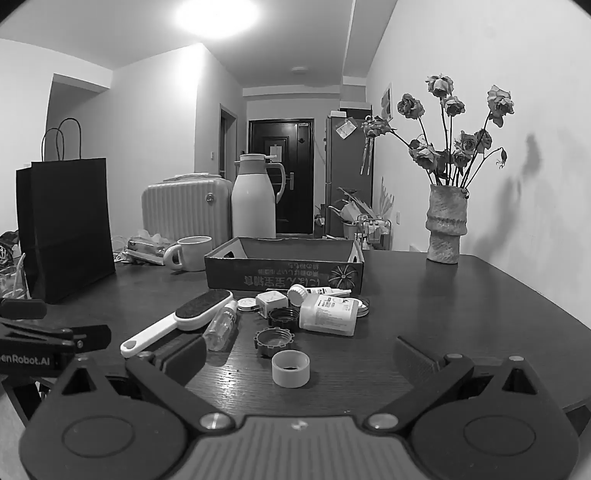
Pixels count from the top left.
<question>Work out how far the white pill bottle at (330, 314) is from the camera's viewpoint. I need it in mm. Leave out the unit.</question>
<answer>403</answer>
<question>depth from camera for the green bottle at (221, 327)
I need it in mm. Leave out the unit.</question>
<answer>385</answer>
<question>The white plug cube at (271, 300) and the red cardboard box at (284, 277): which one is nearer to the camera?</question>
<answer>white plug cube</answer>
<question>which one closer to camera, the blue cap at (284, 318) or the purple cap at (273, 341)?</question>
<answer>purple cap</answer>
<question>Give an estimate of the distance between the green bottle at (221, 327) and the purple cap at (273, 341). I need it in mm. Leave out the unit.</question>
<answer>77</answer>
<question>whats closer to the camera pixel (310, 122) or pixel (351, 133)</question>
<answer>pixel (351, 133)</answer>
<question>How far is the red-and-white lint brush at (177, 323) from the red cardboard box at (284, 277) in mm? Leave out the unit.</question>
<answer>237</answer>
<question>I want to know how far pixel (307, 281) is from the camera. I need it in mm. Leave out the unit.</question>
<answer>566</answer>
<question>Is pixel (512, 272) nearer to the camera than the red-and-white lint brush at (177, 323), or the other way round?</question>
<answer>red-and-white lint brush at (177, 323)</answer>
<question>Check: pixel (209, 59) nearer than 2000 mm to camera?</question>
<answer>No</answer>
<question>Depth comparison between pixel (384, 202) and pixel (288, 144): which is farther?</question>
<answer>pixel (288, 144)</answer>
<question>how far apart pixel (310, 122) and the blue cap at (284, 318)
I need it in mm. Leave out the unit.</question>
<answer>4952</answer>
